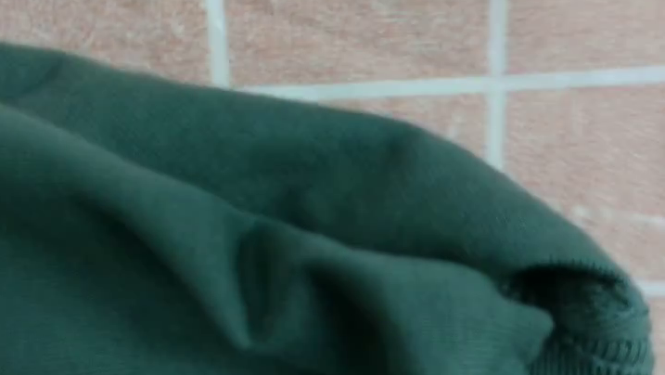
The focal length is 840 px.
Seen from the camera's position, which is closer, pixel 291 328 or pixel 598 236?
pixel 291 328

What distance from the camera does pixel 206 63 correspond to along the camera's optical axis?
0.139 meters

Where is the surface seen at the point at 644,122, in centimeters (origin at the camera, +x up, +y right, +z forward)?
(1.1, 5.2, 13.7)

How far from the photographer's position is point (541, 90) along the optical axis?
137mm

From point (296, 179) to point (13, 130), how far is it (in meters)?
0.040

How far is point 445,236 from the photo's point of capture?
0.115 m

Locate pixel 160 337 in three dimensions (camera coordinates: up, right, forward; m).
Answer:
(-0.022, -0.025, 0.127)

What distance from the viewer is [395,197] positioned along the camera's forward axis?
0.121 meters

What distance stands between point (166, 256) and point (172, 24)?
0.039 m

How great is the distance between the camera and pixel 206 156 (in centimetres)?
12.8

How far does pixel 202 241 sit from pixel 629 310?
0.060 m

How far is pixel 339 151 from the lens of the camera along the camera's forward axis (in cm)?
12.6

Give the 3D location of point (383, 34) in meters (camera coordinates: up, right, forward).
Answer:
(0.024, 0.008, 0.137)

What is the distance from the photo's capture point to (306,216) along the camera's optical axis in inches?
4.94

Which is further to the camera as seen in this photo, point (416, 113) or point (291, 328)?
point (416, 113)

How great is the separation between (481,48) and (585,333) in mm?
51

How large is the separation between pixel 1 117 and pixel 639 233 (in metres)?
0.102

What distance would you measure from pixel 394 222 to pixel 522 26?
41mm

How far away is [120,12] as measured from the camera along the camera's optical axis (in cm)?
13.9

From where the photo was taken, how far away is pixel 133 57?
0.140m
